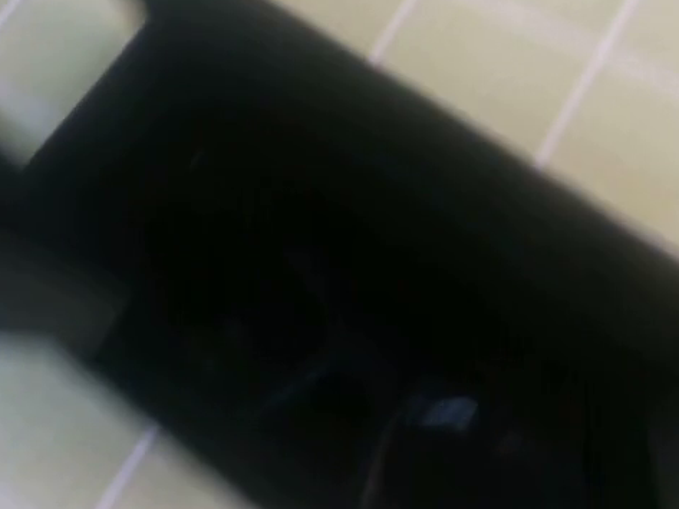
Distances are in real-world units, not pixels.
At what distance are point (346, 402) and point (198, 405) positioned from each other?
0.115 ft

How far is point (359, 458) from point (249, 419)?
1.08 inches

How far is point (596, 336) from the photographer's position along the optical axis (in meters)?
0.203

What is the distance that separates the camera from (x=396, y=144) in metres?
0.220

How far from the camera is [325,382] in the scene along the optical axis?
206mm

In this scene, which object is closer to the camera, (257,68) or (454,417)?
(454,417)

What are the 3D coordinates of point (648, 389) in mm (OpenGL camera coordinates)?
(69, -30, -199)

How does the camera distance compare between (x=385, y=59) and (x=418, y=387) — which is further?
(x=385, y=59)

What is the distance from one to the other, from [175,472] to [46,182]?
0.083 metres

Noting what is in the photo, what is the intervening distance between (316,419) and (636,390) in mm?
73

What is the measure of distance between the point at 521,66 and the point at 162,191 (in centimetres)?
9.7

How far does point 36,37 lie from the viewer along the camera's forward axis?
23.8cm

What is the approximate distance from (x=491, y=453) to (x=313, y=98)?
0.099 m

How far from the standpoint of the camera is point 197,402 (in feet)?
0.677

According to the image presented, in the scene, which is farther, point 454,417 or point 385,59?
point 385,59

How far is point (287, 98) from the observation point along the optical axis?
0.743 ft

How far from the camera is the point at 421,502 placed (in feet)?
0.647

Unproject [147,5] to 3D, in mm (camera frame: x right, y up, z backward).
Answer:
(-52, 68, -236)

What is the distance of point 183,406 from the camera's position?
20.6cm

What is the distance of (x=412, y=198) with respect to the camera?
0.215 m

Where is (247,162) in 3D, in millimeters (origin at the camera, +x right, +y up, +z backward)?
(-24, 24, -223)
